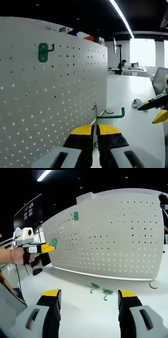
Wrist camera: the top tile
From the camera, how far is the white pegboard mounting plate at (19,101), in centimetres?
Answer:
approx. 15 cm
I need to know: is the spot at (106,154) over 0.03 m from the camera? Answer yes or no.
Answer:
yes
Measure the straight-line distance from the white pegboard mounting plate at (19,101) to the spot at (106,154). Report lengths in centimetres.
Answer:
approx. 18 cm
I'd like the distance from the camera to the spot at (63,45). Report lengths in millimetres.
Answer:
approx. 229 mm
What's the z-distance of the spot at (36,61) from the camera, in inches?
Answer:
approx. 7 in
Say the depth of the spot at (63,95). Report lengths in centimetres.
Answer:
approx. 25 cm
